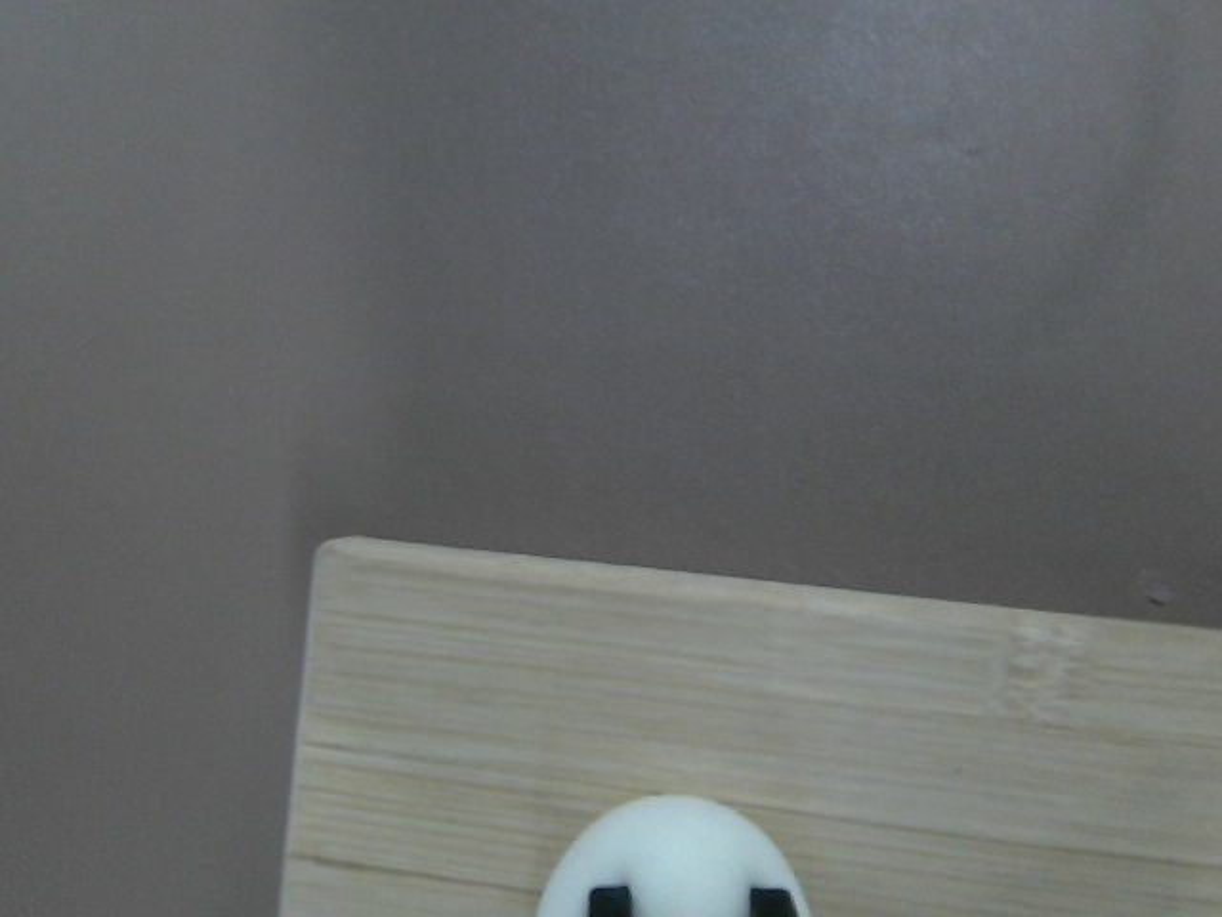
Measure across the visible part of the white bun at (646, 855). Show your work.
True size ≈ 4.1 cm
Edges: (562, 855), (783, 855)
Size in pixels = 783 - 562 = 221 px
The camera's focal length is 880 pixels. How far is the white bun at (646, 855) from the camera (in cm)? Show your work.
Distance = focal length × true size / size in pixels = 880 × 4.1 / 221 = 16.3 cm
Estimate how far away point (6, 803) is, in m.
0.206
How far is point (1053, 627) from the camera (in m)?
0.168
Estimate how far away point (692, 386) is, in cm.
19.3
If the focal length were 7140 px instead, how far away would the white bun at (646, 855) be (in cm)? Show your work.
Distance = focal length × true size / size in pixels = 7140 × 4.1 / 221 = 132.5 cm
